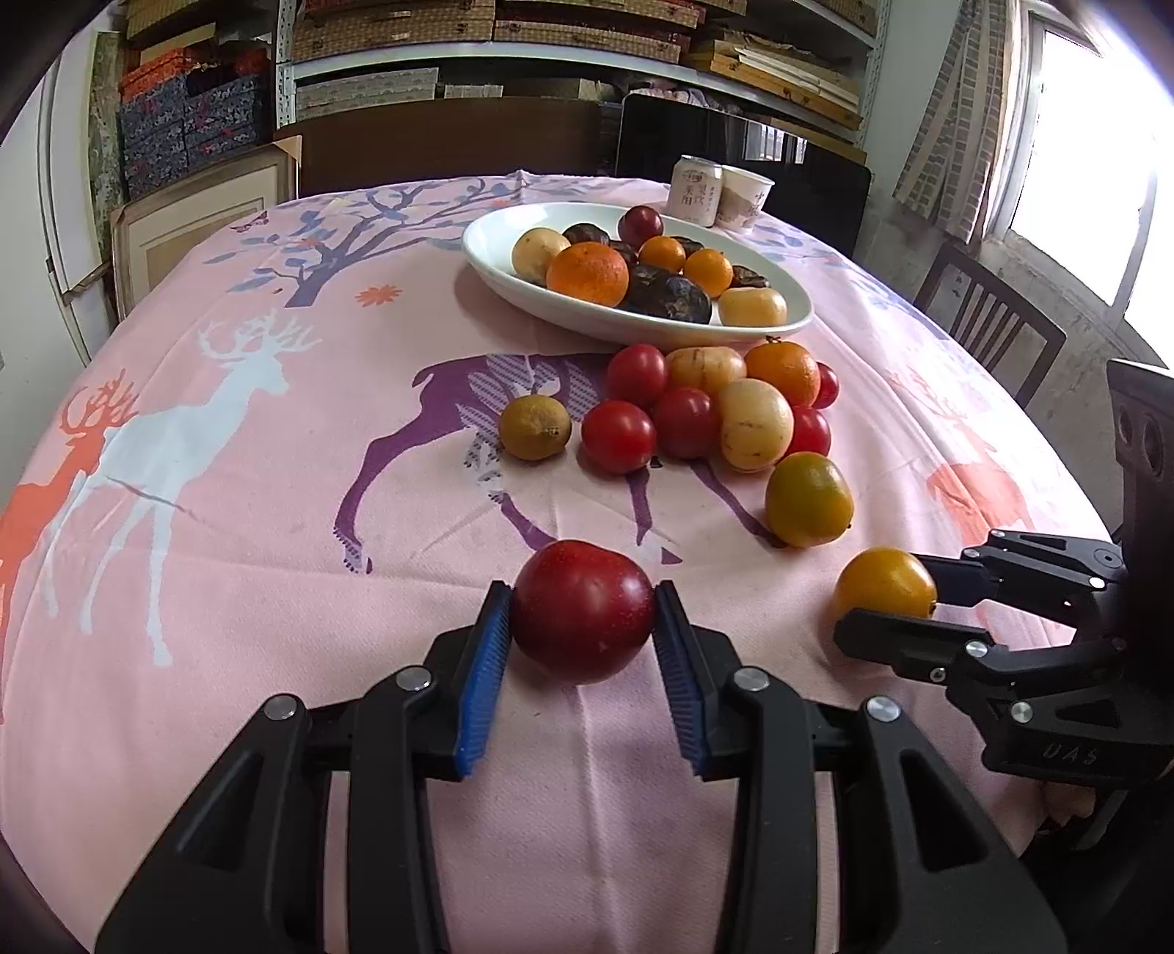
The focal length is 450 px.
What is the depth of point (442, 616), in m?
0.135
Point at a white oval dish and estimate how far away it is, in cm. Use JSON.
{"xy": [514, 283], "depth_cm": 21.8}
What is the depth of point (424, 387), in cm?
21.2
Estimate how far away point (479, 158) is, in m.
0.958
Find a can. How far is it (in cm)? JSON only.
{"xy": [695, 193], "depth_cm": 45.7}
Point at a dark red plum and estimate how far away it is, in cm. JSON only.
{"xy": [584, 611], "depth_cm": 10.3}
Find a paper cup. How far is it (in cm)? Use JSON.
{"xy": [745, 199], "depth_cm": 46.4}
